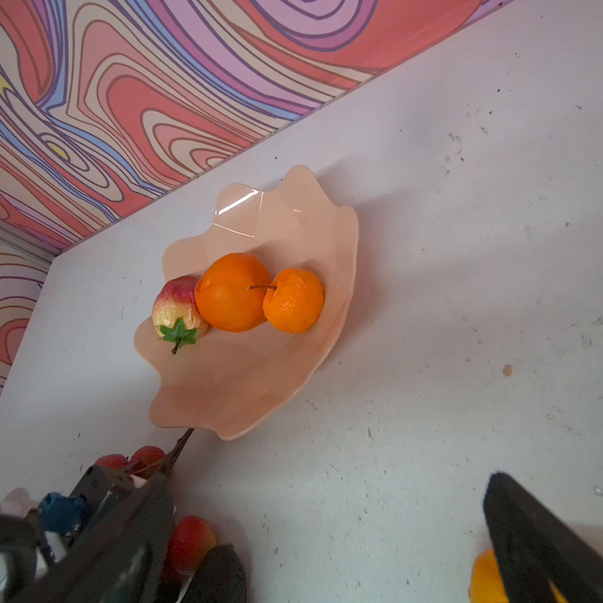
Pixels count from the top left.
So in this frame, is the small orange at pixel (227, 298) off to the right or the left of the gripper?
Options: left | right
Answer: left
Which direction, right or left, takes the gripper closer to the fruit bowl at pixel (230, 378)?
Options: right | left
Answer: left
